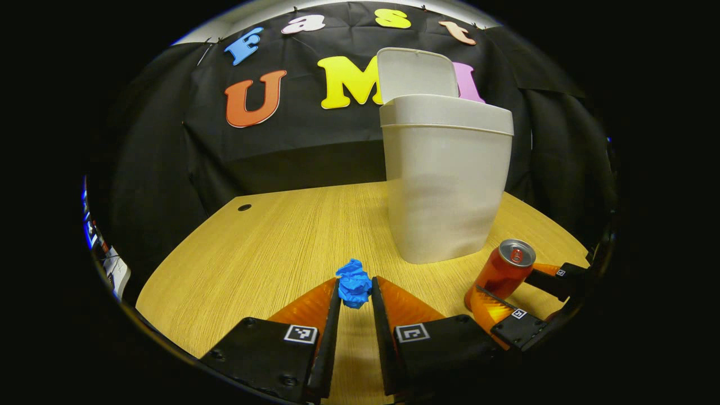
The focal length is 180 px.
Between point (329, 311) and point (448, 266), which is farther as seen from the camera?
point (448, 266)

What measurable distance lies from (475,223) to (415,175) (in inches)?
5.24

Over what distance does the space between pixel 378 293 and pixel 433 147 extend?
18.2 cm

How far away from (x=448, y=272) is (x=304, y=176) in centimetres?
61.0

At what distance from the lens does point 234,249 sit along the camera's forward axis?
31.9 centimetres

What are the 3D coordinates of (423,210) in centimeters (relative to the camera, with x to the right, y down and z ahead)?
(8.6, 0.7, 22.7)

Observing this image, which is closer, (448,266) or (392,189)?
(448,266)

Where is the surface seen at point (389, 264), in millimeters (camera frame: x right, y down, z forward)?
(50, 107, 276)

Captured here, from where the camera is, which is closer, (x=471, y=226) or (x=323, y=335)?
(x=323, y=335)

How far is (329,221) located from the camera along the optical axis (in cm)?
42.1

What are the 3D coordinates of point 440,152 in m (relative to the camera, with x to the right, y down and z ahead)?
(0.096, -0.072, 0.189)

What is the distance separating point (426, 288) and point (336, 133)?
24.20 inches

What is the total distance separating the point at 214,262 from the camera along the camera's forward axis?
0.271 m

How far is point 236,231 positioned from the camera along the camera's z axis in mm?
391

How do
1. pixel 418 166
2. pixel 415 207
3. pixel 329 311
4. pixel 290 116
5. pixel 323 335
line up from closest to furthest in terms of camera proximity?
pixel 323 335 → pixel 329 311 → pixel 418 166 → pixel 415 207 → pixel 290 116

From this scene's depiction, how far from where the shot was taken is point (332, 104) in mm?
563

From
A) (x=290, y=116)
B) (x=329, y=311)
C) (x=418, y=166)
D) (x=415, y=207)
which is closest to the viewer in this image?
(x=329, y=311)

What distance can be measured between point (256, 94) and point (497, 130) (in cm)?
80.6

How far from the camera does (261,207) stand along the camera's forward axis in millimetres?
531

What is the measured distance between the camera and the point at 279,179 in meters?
0.667

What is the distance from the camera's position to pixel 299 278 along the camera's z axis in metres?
0.254

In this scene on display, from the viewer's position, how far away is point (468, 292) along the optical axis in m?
0.181

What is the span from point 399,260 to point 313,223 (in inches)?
9.10
